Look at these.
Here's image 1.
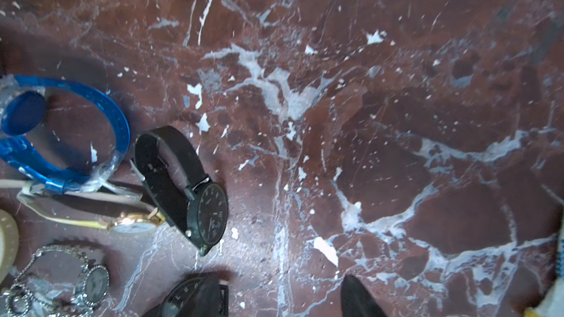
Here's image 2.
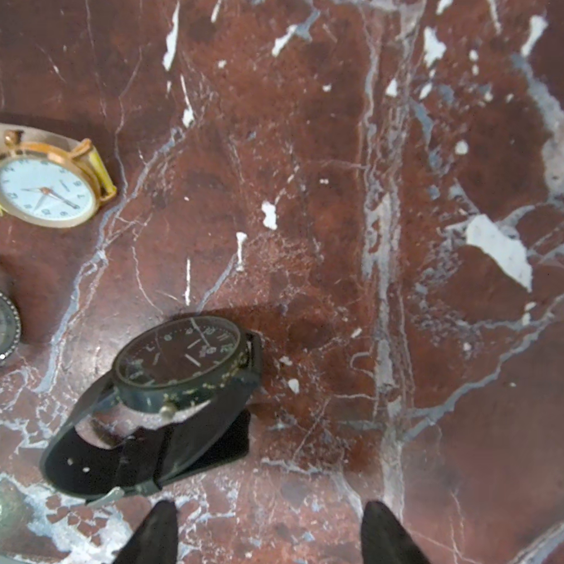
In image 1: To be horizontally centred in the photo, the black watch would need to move right.
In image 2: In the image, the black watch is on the left.
